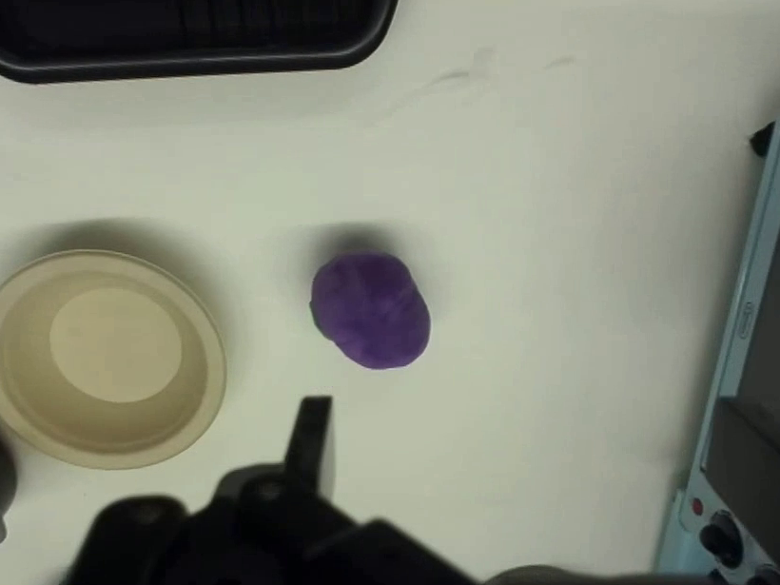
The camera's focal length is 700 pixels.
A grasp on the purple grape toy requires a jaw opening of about 7 cm.
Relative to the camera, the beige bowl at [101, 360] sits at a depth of 49 cm.
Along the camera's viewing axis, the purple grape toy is 43 cm out.
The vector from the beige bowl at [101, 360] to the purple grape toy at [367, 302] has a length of 20 cm.
